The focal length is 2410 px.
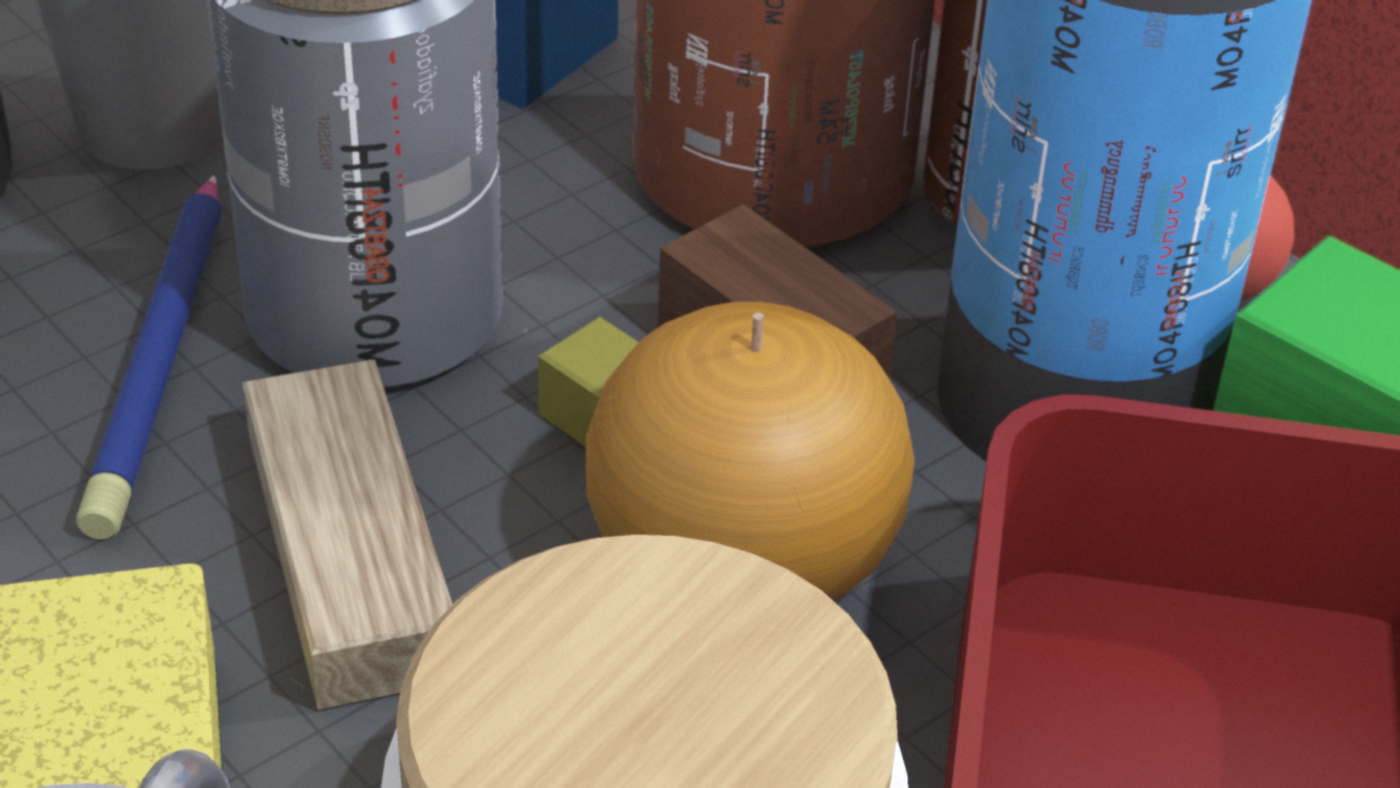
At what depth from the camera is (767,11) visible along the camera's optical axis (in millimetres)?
652

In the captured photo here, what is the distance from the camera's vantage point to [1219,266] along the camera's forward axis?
60.0cm

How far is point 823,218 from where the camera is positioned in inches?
27.61

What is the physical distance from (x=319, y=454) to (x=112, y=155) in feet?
0.557

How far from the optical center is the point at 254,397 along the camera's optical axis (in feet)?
2.055

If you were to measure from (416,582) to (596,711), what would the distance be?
0.665ft

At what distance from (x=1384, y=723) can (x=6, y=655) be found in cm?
32.4

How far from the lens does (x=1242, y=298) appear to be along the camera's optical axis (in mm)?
688

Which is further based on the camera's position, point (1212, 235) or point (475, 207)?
point (475, 207)

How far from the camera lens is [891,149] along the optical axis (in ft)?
2.295

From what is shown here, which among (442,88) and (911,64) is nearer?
(442,88)

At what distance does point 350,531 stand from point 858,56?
197 millimetres

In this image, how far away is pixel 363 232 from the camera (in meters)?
0.619

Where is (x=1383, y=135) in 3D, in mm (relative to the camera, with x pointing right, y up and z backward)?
(313, 118, -1102)

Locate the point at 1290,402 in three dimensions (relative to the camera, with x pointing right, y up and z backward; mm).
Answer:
(148, -2, -604)

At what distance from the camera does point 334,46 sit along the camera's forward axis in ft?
1.904

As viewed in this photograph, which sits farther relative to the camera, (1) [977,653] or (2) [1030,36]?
(2) [1030,36]

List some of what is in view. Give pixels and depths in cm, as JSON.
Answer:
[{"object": "block", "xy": [345, 527], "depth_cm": 59.2}]
